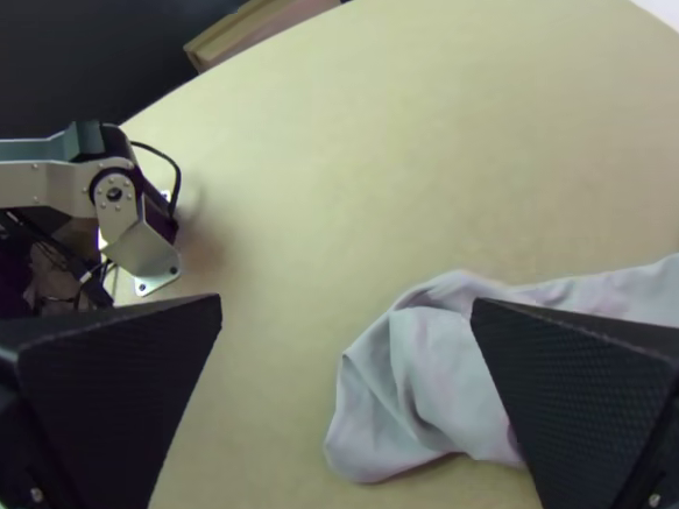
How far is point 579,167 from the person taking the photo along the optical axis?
0.943 feet

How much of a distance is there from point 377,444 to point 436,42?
0.414 meters

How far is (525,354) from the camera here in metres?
0.080

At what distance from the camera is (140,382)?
0.233 feet

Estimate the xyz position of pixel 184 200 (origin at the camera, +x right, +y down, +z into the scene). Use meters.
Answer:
(-0.162, -0.053, 0.396)

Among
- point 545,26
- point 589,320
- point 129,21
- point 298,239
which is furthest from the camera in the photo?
point 129,21

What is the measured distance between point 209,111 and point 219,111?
18mm

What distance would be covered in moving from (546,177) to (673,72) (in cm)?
24.3

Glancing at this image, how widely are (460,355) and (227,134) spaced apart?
1.133ft

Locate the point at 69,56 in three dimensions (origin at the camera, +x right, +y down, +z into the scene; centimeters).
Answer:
(-96.1, -65.7, 103.8)

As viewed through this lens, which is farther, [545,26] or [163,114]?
[163,114]

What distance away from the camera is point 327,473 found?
0.791 feet

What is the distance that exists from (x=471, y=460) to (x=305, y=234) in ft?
0.712

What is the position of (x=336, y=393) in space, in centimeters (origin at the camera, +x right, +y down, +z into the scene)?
(-0.3, 9.7, 26.7)

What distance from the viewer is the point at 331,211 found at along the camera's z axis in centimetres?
33.7

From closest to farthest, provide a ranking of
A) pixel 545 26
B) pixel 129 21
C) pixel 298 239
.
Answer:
1. pixel 298 239
2. pixel 545 26
3. pixel 129 21

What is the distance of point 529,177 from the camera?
0.298 m

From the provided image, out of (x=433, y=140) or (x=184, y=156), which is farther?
(x=184, y=156)

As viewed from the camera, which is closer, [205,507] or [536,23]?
[205,507]

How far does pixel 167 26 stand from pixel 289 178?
121.2cm

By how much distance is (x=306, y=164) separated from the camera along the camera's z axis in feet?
1.210

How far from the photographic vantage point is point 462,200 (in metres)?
0.306

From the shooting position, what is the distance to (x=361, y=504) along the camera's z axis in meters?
0.226
